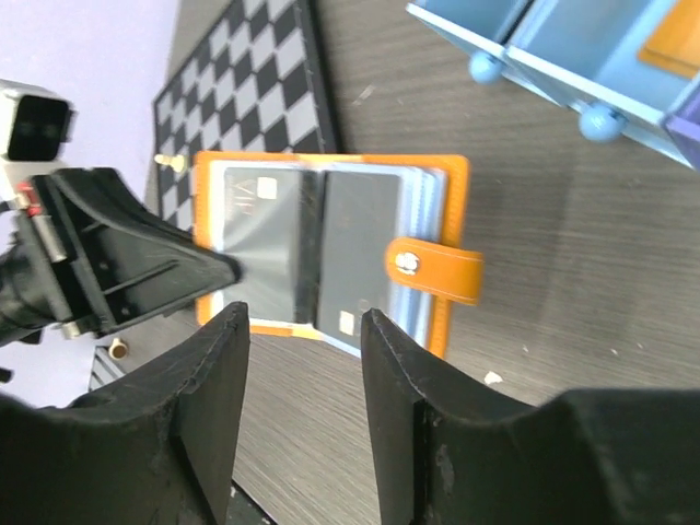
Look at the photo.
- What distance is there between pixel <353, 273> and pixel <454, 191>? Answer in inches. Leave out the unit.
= 2.4
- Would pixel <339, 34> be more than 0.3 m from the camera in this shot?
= yes
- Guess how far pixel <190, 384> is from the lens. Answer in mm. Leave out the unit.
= 82
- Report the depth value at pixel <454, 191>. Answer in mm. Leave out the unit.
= 205
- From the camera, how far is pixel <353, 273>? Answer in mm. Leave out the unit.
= 231
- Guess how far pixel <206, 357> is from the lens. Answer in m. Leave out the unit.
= 0.096
